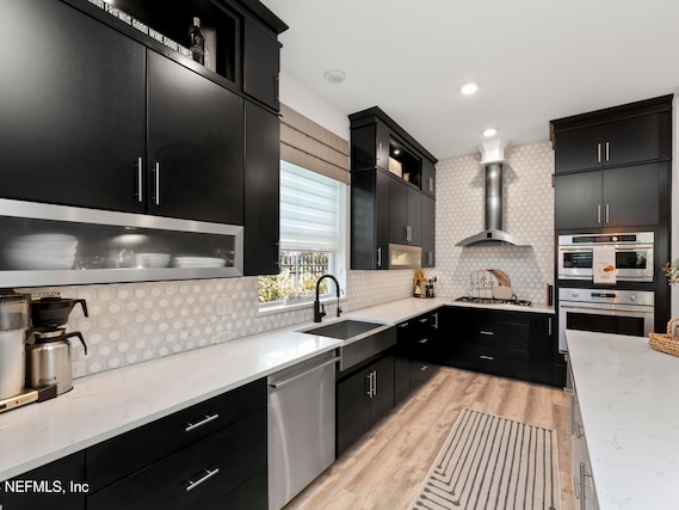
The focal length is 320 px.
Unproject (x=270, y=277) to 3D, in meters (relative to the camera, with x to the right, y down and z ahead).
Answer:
(-0.56, 0.18, 2.61)

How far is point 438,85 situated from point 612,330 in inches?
112

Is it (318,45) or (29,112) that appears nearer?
(29,112)

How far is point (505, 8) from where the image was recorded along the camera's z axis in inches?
72.8

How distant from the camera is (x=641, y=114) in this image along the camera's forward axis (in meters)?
3.02

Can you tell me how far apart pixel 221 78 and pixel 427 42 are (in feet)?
4.58

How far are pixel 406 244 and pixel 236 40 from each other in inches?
104

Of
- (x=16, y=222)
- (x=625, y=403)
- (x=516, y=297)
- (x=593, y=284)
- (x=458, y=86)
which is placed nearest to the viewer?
(x=16, y=222)

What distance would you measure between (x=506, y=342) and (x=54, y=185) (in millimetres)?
4146

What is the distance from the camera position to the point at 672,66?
243 centimetres

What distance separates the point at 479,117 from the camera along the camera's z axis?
334 centimetres

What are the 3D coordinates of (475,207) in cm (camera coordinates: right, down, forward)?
(191, -67, 452)

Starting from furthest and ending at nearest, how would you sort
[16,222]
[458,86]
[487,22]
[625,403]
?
[458,86]
[487,22]
[625,403]
[16,222]

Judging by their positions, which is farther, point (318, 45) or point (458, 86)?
point (458, 86)

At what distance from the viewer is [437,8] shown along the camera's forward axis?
185cm

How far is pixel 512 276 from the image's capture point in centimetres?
429

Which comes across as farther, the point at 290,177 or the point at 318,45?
the point at 290,177

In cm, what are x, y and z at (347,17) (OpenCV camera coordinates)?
(5, -143, 193)

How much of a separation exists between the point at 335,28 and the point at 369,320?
7.25ft

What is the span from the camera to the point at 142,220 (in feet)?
4.28

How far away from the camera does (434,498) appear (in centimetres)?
191

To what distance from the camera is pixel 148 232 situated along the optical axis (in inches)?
53.1

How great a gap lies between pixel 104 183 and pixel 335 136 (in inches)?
87.2
